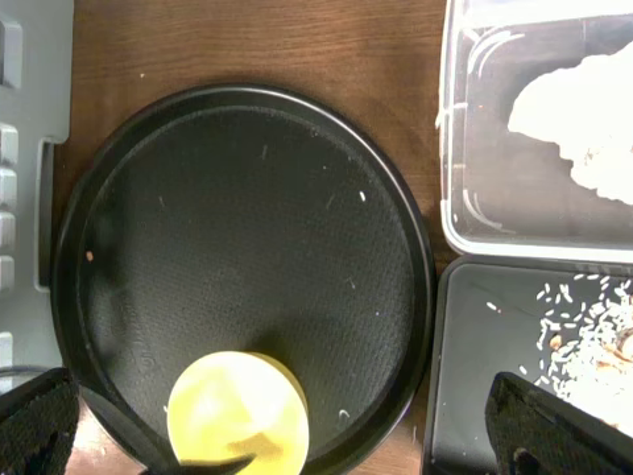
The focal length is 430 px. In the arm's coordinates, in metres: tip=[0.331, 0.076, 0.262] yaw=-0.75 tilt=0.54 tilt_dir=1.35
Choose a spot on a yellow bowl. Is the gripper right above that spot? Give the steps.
Yellow bowl: at (238, 404)
Where the gripper would land: (375, 290)
Error right in the picture ≈ -0.118 m
Error up in the picture ≈ -0.105 m
Picture right, in the arm's axes = (cos(yaw), sin(yaw)) = (cos(-0.75), sin(-0.75)) = (0.732, -0.682)
Picture up, in the arm's axes = (-sin(yaw), cos(yaw)) = (0.682, 0.732)
Move = error right * picture right + error up * picture up = -0.118 * (0.732, -0.682) + (-0.105) * (0.682, 0.732) = (-0.158, 0.004) m
Target = tip + move = (0.331, 0.076) + (-0.158, 0.004) = (0.173, 0.080) m
Length of the move = sqrt((-0.158)^2 + 0.004^2) = 0.158 m
Lined up (within 0.02 m)? 0.158 >= 0.02, so no
